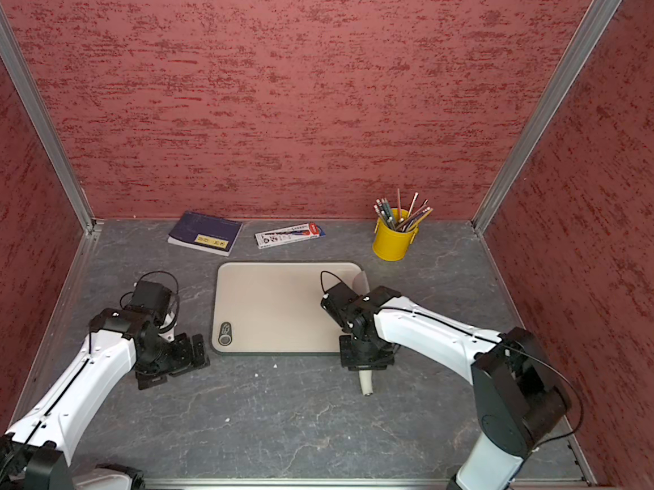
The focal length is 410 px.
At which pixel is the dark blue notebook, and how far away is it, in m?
(207, 233), 1.185 m
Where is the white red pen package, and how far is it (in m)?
(264, 239), 1.174 m
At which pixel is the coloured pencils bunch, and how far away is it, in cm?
(399, 216), 111.5 cm
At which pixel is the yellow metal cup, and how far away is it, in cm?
(386, 244), 112.1 cm
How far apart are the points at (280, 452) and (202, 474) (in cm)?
15.9
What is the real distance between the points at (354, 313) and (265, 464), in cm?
37.9
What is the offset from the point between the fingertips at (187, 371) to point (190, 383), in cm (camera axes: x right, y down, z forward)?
-1.1, 5.1, 8.8
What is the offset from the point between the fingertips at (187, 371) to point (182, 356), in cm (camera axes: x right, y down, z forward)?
0.7, -5.3, -8.8
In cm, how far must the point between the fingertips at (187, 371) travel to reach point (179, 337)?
10.9
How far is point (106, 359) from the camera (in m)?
0.531
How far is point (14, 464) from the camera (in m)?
0.444
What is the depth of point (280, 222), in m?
1.233
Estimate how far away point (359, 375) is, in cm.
87.3
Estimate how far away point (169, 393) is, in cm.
90.0
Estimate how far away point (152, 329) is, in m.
0.622
